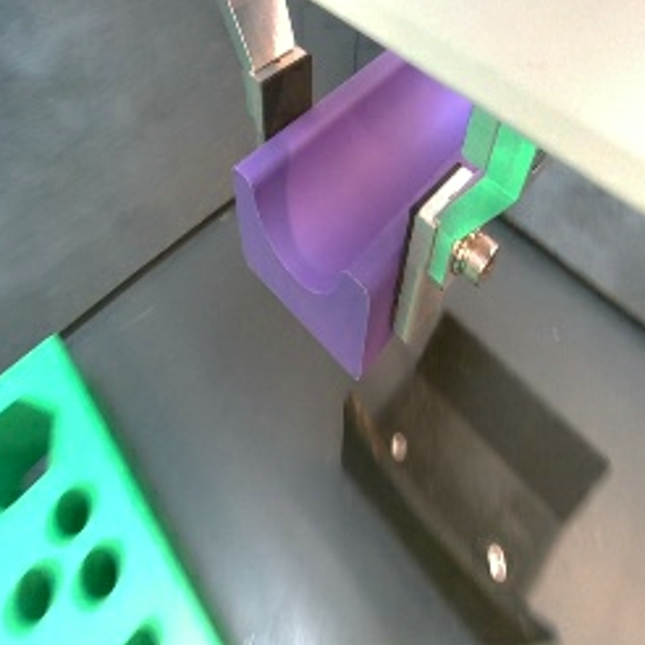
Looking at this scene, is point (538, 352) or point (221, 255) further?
point (221, 255)

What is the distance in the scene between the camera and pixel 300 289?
146 mm

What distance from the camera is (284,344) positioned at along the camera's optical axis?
321 millimetres

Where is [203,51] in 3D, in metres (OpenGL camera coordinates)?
(-0.105, 0.180, -0.359)

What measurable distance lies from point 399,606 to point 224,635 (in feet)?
0.339

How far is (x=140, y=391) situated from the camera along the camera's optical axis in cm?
30.4

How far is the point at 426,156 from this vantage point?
175 millimetres

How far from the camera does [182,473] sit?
277mm

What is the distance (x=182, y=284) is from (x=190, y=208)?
54 mm

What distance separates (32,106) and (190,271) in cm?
14.4

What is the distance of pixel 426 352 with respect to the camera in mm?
296

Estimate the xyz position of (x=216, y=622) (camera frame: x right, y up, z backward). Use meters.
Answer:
(-0.062, -0.132, -0.238)

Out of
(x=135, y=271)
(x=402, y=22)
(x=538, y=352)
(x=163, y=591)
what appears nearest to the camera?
(x=402, y=22)

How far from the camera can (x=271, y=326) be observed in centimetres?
32.8

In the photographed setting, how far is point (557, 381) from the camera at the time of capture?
303 millimetres

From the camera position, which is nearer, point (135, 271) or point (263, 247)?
point (263, 247)

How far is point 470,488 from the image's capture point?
264 mm

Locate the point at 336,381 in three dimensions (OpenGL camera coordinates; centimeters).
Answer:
(1.1, -3.3, -30.7)

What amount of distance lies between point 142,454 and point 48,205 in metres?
0.163

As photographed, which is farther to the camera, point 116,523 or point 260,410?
point 260,410

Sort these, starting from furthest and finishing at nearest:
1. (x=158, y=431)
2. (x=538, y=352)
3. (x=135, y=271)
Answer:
(x=135, y=271), (x=538, y=352), (x=158, y=431)

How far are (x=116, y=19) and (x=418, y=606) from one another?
0.389 m

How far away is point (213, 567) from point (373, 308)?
191 millimetres
